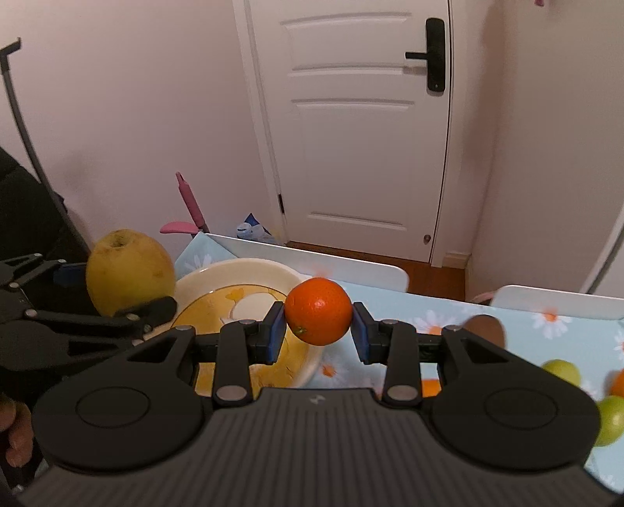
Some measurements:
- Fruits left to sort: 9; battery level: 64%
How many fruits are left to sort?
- 9 fruits
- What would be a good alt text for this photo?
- A black gripper holds an orange fruit above a table with a flowered blue cloth, with a white door behind.
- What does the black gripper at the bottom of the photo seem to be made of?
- Mostly black plastic
- How much distance separates the camera from the surface at (x=362, y=162)?
- 116.7 centimetres
- depth from camera for the blue daisy cloth at (x=429, y=312)
- 29.4 centimetres
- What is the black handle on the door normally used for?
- It is used to open and close the door.
- Tell me how much more distant the surface at (x=352, y=225) is than the surface at (x=266, y=89).
- 31.1 centimetres
- I'd like to know which is nearer the camera: the spot at (x=486, y=328) or the white door at (x=351, y=137).
- The spot at (x=486, y=328)
